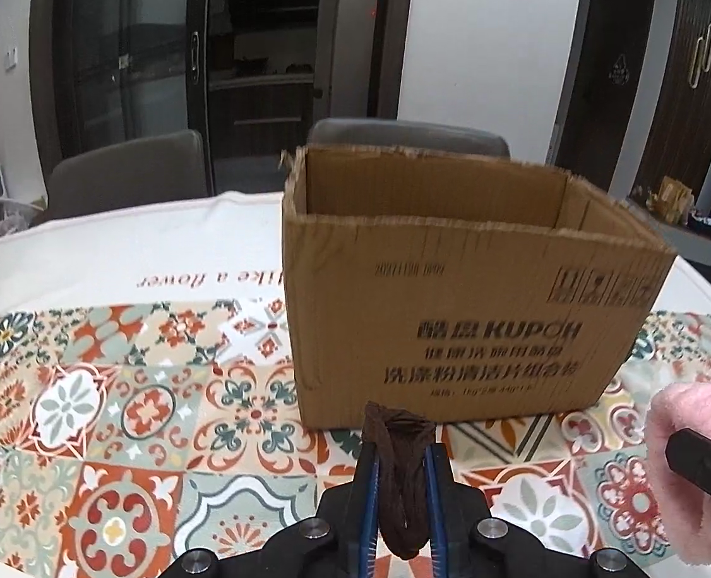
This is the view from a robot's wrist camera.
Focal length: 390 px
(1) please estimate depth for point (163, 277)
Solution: The camera is 42.2 centimetres from point (163, 277).
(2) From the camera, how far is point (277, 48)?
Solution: Looks like 299.9 centimetres.
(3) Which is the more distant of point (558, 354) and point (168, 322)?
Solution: Point (168, 322) is the farther one.
